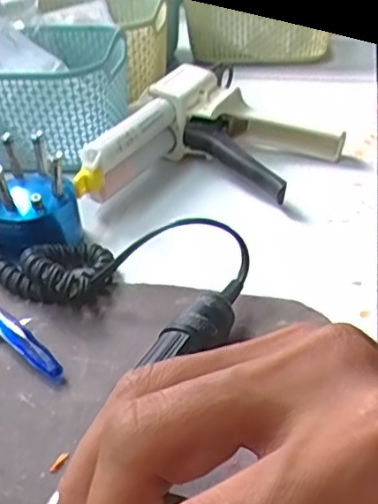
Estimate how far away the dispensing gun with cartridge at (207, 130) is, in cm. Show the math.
Edge pixels: (82, 148), (343, 150)
True size ≈ 19.3 cm
Size in the image = √((343 - 82)² + (150 - 148)²) = 261 px
Focal length ≈ 610 px
Depth = focal length · true size / size in the image = 610 · 19.3 / 261 = 45.1 cm
